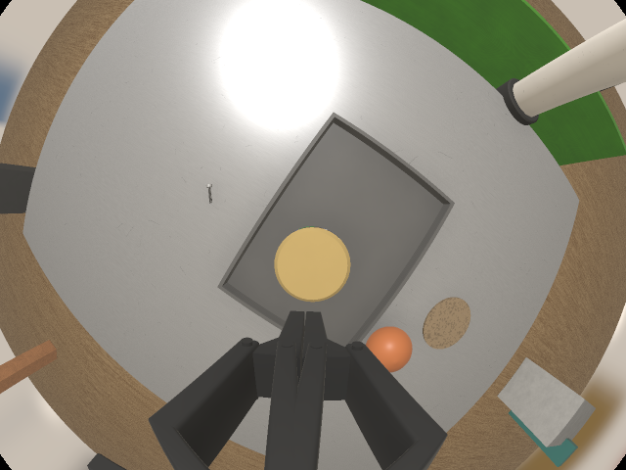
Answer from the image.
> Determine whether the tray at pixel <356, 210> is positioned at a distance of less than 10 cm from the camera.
no
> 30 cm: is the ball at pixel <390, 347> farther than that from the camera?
no
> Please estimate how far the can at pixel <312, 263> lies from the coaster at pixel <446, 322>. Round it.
23 cm
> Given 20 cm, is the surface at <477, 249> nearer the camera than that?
no
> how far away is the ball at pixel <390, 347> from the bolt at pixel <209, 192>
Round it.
29 cm
